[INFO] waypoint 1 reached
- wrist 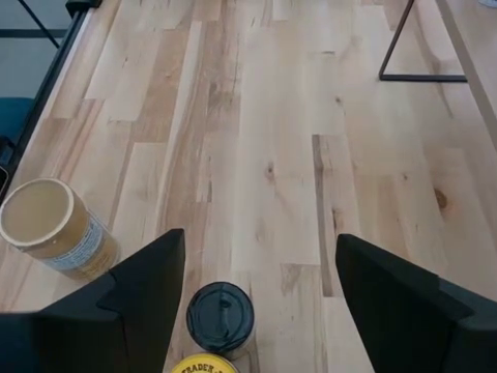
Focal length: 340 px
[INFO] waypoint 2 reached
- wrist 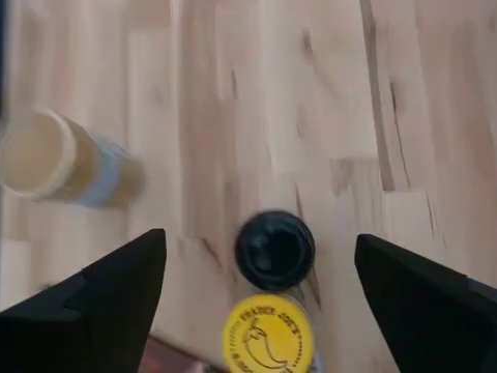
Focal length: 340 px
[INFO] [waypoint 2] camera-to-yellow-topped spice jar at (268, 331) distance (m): 0.174
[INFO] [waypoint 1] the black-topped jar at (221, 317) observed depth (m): 0.215
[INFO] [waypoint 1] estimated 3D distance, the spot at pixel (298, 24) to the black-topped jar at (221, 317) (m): 0.477
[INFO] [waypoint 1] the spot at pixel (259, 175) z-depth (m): 0.393
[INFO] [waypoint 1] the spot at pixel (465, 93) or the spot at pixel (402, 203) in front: spot at pixel (402, 203)
